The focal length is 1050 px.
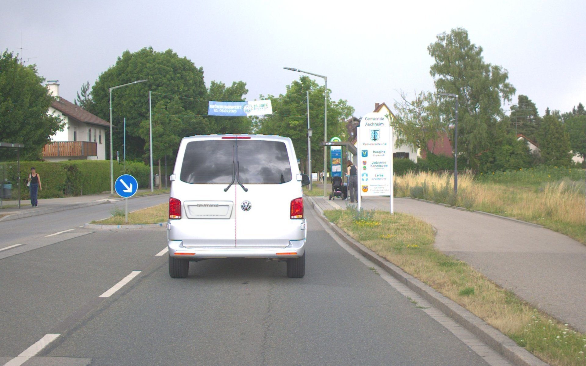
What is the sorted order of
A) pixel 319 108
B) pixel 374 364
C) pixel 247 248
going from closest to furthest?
pixel 374 364, pixel 247 248, pixel 319 108

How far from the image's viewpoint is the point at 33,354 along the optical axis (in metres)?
8.42

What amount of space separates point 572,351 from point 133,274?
312 inches

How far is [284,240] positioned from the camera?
13353 millimetres

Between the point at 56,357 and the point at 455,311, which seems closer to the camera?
the point at 56,357

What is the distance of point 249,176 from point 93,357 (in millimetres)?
5285

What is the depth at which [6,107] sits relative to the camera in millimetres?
41628

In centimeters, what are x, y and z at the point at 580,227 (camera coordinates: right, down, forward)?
(659, 109, 2387)

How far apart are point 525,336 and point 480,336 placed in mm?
583

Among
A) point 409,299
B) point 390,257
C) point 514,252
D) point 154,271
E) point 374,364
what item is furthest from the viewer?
point 514,252

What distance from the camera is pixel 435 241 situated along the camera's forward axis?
1992 centimetres

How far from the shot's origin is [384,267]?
16.1 metres

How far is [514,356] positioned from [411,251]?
9.45 metres

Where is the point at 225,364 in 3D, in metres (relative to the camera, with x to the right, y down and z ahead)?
(-0.51, 1.42, 8.07)

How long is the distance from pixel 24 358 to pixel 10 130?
118 ft

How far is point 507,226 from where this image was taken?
85.0 feet

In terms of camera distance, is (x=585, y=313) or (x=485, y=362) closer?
(x=485, y=362)

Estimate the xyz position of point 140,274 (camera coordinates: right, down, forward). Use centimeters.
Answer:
(-213, 134, 1477)

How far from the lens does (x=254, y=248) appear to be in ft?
43.6

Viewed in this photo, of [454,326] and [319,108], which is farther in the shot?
[319,108]

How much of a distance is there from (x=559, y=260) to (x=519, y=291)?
15.2ft

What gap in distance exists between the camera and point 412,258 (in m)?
16.2

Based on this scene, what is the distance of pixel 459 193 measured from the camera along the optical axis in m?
40.9
